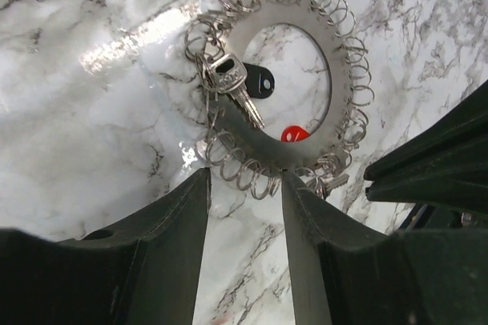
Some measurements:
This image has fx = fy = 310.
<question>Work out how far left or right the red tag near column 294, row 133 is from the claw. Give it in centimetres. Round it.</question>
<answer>Maybe 3 centimetres to the right.</answer>
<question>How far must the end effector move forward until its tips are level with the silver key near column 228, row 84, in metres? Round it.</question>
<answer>Something like 0.07 metres.</answer>
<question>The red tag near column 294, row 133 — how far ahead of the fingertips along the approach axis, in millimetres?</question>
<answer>I'd say 72 millimetres.</answer>
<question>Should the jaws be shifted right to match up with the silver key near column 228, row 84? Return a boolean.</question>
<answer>false</answer>
